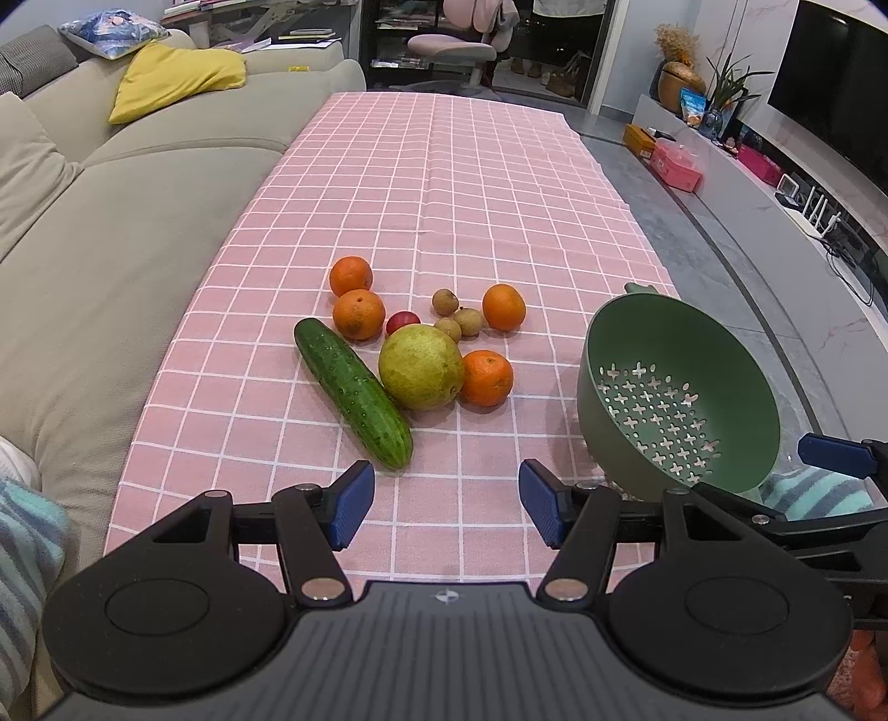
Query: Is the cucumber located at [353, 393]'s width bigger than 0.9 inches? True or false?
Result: true
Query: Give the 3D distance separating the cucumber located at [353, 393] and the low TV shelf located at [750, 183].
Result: 79 inches
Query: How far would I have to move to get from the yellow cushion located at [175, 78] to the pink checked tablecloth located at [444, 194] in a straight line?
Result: 41 inches
